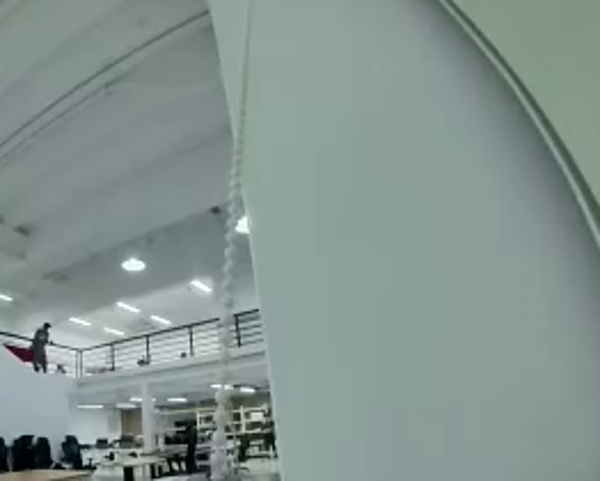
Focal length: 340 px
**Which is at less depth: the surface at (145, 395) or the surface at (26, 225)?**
The surface at (26, 225).

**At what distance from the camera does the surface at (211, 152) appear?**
1.73m.

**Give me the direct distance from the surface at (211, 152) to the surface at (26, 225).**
1.35m.

